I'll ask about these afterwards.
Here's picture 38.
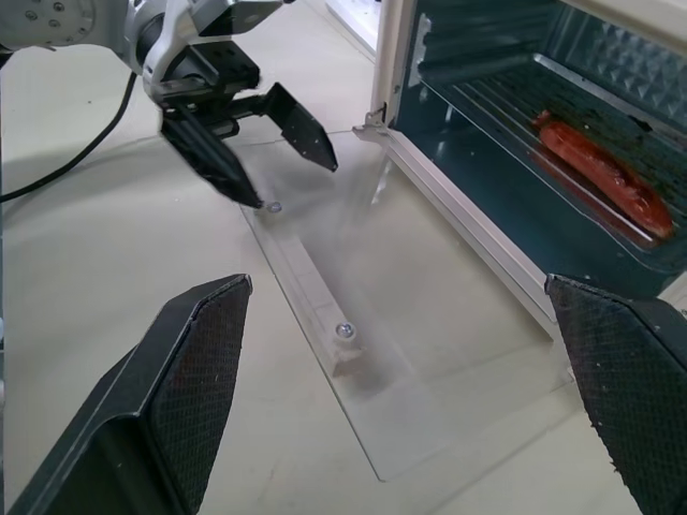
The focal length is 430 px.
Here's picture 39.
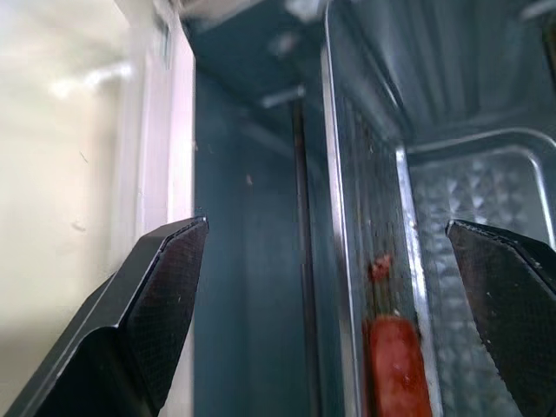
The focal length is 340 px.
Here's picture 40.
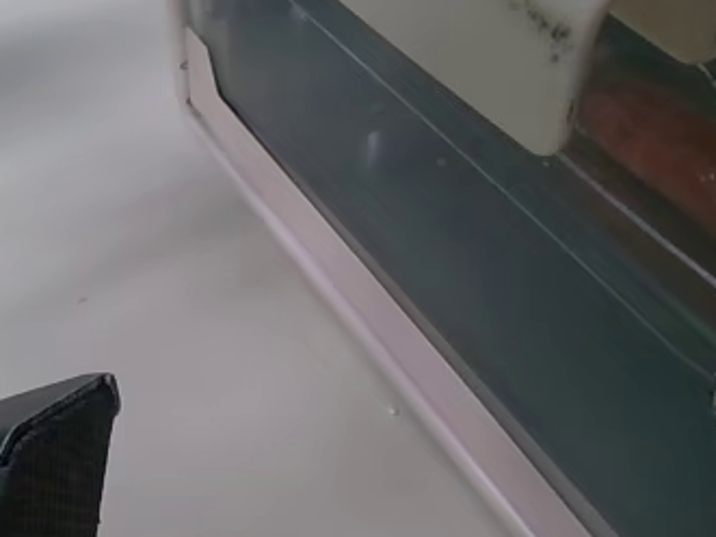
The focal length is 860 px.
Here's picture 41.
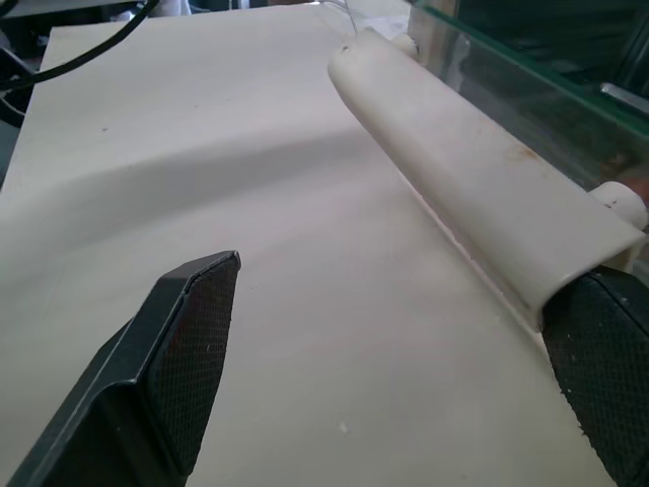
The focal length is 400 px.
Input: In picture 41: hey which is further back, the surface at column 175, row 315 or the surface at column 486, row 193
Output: The surface at column 486, row 193 is further.
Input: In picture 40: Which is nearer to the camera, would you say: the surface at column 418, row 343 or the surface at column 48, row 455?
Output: The surface at column 48, row 455 sits closer.
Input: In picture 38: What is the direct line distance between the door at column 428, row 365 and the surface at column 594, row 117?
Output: 248 mm or so.
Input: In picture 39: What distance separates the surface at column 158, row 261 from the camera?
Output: Its depth is about 69 mm.
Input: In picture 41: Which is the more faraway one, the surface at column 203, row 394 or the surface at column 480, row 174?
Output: The surface at column 480, row 174 sits farther back.
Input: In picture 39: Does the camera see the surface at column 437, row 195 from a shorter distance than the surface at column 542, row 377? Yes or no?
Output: No.
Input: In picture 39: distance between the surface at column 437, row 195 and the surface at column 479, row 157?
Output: That's roughly 43 mm.
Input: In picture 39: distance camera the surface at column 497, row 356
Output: I'd say 77 mm.
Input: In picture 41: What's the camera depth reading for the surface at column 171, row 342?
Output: It's roughly 65 mm from the lens.
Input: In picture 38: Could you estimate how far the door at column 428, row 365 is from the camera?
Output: 267 mm or so.
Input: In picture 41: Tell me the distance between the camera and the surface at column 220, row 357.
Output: Approximately 85 mm.
